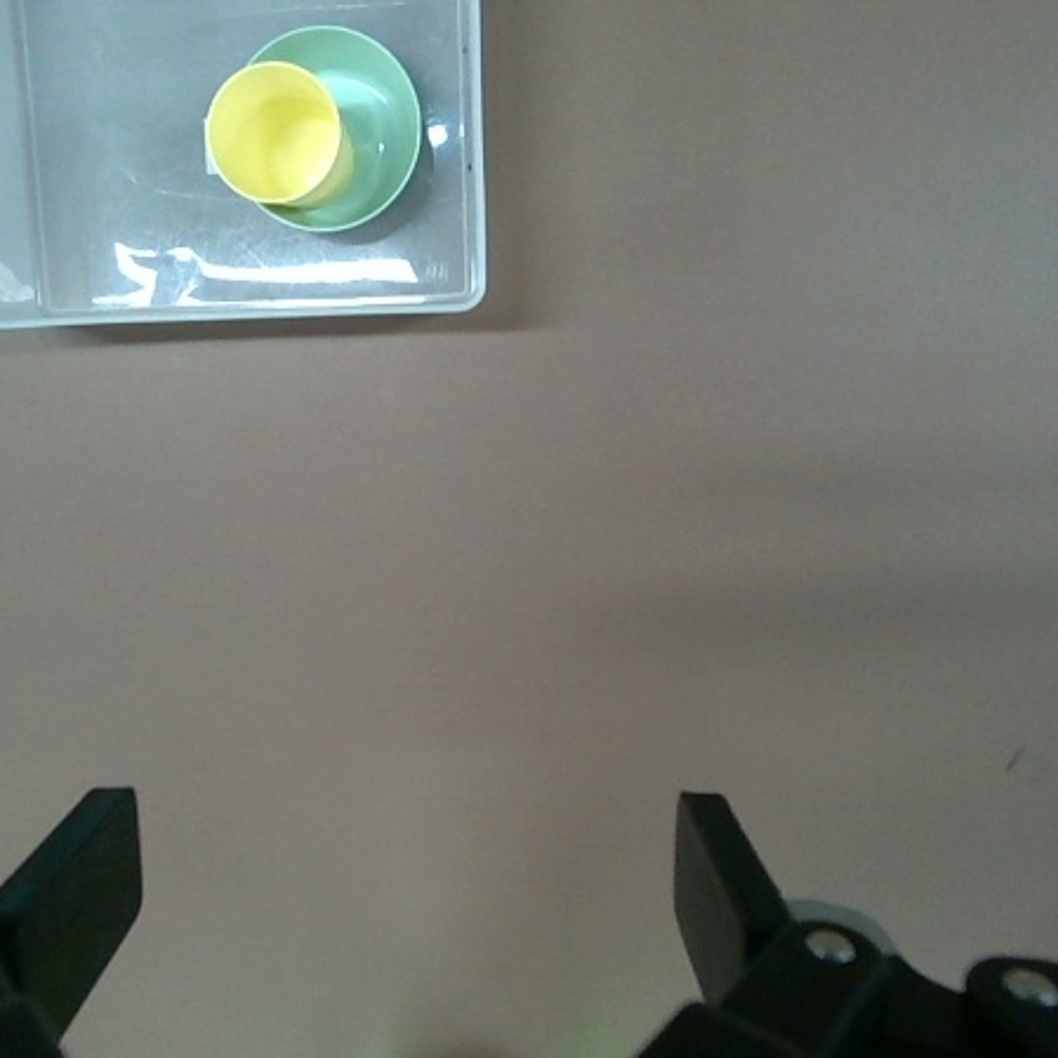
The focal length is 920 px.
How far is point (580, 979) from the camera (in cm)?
67.1
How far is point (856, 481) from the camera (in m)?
0.603
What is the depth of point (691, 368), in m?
0.599
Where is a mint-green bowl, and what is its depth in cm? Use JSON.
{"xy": [371, 86], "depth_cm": 56.5}
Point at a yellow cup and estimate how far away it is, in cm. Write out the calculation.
Position in the image: (276, 137)
Edges: (279, 62), (279, 203)
Size in the image = 203 - 62 = 141 px
Physical size ~ 7.3 cm
Depth = focal length * physical size / size in the image = 920 * 7.3 / 141 = 47.6 cm
